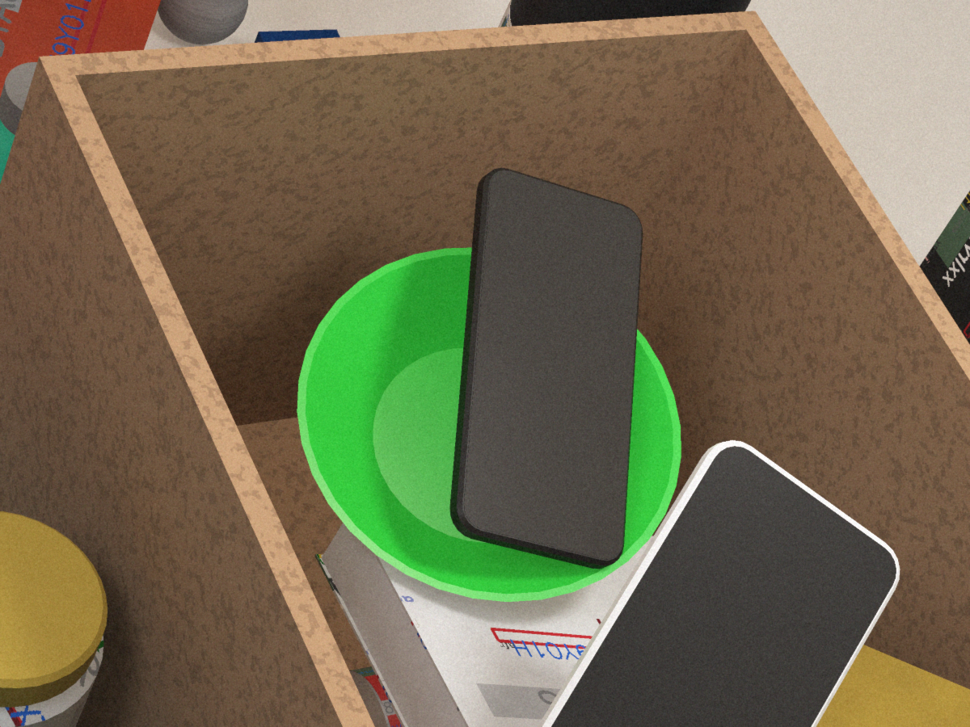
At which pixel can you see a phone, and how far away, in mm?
[547, 371], 1003 mm

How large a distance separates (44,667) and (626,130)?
352mm

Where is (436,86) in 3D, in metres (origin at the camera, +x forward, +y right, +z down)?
(1.036, -0.018, -0.102)

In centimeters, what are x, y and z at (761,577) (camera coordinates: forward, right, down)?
(90.2, 8.9, 6.9)

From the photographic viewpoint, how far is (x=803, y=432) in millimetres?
1088

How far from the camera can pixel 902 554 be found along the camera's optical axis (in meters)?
1.04

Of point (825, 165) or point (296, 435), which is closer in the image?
point (825, 165)

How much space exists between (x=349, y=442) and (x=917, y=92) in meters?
0.56

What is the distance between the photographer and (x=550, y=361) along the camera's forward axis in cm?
100.5

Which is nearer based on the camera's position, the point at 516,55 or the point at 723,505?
the point at 723,505

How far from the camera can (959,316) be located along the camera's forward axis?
1166mm

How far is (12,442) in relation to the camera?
101.1cm

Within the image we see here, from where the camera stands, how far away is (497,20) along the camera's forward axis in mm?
1396

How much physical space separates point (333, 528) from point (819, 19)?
1.597 ft

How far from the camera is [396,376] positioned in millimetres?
1039

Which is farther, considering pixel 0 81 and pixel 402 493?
pixel 0 81

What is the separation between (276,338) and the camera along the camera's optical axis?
1124 mm

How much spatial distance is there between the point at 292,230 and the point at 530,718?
22.4 centimetres
